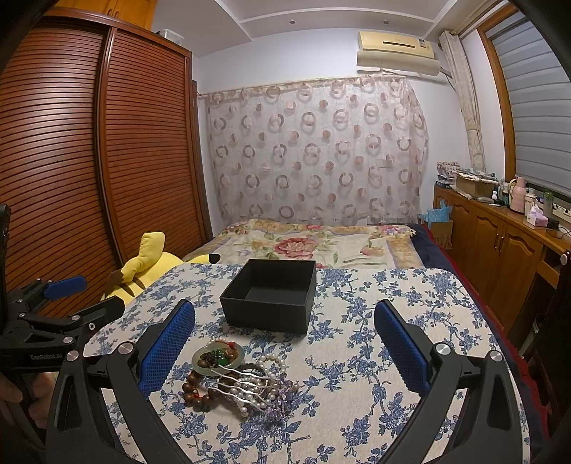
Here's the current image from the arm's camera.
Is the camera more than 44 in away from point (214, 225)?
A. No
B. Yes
B
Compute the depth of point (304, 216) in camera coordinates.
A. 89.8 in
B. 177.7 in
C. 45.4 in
A
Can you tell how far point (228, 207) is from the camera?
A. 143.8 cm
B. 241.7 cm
B
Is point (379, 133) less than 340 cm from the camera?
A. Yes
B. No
A
